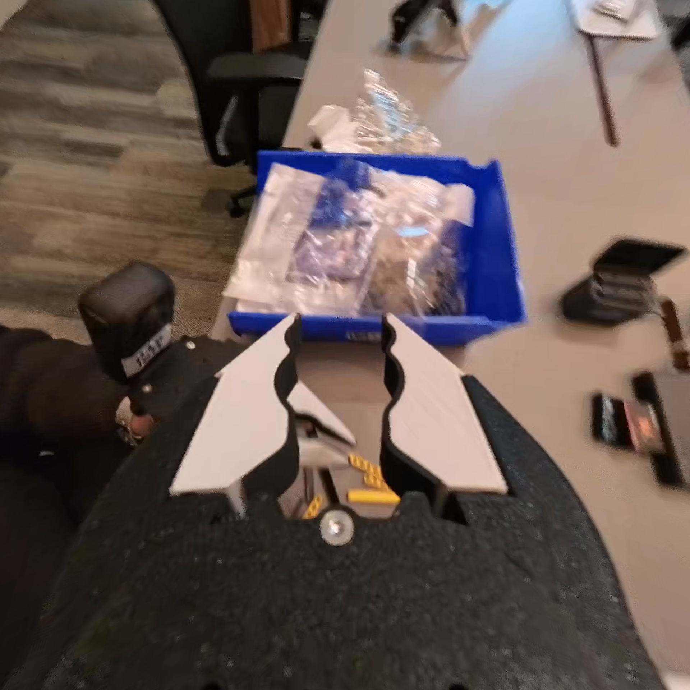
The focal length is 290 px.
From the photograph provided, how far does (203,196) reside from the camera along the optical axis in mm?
1363

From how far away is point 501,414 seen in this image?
81 mm

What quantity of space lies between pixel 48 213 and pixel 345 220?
175.0 cm

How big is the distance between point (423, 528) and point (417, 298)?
0.299 metres

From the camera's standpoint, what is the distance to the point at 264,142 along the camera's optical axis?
0.823 metres

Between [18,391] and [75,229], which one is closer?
[18,391]

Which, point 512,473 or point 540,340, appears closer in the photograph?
point 512,473

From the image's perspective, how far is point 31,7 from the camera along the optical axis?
6.259 ft

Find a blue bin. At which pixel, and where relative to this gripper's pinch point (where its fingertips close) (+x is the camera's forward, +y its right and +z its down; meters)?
(496, 239), offset (0.169, 0.169, -0.103)

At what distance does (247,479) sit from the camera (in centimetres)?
6.4

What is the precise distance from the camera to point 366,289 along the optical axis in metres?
0.327

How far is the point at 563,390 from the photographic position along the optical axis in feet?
1.146

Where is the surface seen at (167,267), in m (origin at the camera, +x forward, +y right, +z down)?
(1.229, -0.754, -0.327)

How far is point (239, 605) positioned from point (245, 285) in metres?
0.312

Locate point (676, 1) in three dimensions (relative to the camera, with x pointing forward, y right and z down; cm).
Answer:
(193.4, 221.7, -229.6)

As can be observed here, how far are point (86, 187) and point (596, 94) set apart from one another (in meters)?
1.927

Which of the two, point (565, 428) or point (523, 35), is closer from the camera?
point (565, 428)

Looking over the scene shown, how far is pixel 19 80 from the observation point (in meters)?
1.655
